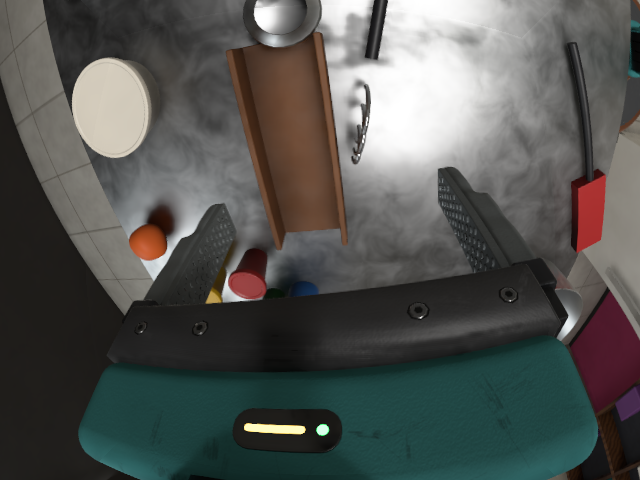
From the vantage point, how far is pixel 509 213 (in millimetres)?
426

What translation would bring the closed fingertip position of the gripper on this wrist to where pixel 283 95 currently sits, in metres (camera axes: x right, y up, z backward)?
(-0.050, 0.157, -0.185)

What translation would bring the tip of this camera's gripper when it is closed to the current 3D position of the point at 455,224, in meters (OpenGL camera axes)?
(0.053, -0.013, 0.032)

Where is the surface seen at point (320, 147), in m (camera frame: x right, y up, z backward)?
(0.001, 0.121, -0.377)

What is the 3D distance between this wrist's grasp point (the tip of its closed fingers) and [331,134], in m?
0.199

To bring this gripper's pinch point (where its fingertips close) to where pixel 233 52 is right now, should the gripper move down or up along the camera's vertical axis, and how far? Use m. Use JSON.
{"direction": "up", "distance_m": 0.183}

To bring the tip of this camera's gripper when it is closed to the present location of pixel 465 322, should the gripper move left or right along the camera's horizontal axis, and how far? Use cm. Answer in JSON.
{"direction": "right", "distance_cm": 2.3}

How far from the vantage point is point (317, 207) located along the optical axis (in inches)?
17.12

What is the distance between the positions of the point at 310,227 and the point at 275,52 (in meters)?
0.257

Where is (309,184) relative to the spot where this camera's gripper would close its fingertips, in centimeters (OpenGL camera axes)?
(-2.0, 5.7, -26.1)

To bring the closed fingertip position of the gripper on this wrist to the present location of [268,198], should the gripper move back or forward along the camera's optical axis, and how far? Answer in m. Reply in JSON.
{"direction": "forward", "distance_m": 0.234}

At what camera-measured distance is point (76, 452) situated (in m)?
1.260

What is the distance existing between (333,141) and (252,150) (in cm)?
9.7

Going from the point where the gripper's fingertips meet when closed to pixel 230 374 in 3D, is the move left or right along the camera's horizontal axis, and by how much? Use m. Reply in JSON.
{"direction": "left", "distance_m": 0.024}

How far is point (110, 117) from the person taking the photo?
12.23 inches

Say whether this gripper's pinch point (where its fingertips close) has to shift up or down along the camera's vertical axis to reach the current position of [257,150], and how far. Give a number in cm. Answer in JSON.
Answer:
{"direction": "up", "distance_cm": 8.9}

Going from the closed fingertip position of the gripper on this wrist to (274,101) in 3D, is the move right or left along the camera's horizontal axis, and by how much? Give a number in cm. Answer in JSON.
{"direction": "left", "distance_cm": 6.2}

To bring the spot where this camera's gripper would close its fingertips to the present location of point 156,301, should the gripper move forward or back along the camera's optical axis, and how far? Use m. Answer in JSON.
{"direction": "back", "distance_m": 0.054}

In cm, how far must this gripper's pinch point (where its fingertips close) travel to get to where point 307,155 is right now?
25.2
